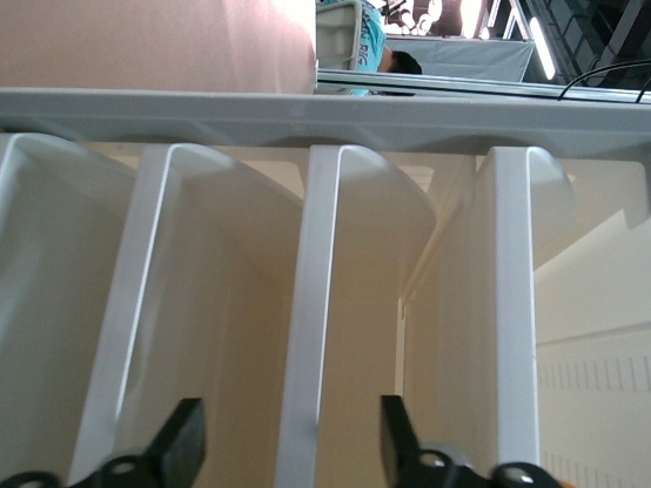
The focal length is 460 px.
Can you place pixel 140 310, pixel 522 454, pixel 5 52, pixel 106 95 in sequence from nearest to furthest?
pixel 522 454
pixel 140 310
pixel 106 95
pixel 5 52

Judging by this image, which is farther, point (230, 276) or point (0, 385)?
point (230, 276)

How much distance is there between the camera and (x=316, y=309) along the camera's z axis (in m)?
0.153

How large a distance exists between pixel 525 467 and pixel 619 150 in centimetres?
12.6

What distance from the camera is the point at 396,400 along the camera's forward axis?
0.150 metres

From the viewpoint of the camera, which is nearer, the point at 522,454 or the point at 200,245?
the point at 522,454

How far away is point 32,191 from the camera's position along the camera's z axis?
0.625ft

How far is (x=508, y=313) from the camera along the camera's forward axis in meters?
0.144

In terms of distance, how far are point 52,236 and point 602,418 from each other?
0.847 feet

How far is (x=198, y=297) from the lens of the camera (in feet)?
0.684

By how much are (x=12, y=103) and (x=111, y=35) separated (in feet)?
0.429

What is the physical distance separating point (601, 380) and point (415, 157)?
0.130m

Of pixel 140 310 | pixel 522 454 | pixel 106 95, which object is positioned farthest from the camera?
pixel 106 95

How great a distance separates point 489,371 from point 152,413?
4.78 inches

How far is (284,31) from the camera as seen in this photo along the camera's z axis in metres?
0.855

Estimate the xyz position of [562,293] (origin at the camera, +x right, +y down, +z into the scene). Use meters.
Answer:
(0.128, 0.027, 0.246)

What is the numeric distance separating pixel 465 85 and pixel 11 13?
1.287 m

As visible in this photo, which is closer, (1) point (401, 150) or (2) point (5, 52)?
(1) point (401, 150)

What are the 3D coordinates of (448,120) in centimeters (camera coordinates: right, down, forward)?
(4.6, -4.6, 16.9)

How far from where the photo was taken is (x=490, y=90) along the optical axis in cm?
131.7

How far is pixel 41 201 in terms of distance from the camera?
0.196 meters

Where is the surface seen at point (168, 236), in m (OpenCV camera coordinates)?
(-0.061, -0.003, 0.176)

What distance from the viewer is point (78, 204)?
216 millimetres
